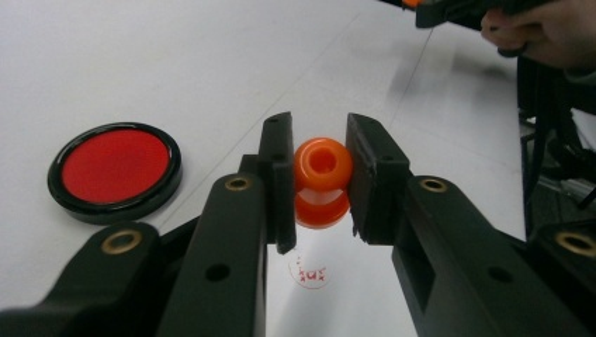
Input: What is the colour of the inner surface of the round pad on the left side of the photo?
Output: Red
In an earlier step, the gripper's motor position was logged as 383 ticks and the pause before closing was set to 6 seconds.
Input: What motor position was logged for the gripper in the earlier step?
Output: The motor position logged for the gripper was 383 ticks.
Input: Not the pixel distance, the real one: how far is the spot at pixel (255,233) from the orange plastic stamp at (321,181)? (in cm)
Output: 4.0 cm.
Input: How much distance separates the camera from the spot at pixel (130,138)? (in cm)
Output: 18.8 cm.
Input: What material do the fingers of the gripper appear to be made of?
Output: The fingers of the gripper appear to be made of plastic.
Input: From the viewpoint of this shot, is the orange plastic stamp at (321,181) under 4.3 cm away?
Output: No.
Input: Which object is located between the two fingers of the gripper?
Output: A small orange stamp
